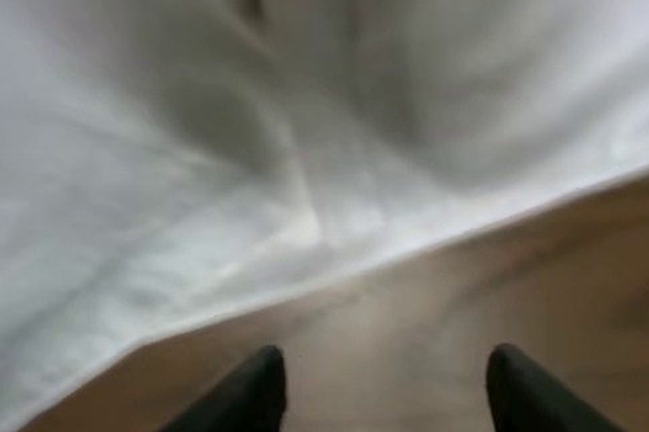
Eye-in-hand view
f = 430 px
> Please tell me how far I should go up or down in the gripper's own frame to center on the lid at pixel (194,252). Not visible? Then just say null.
null
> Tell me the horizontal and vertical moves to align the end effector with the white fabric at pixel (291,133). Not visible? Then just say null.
3.0 cm left and 3.5 cm up.
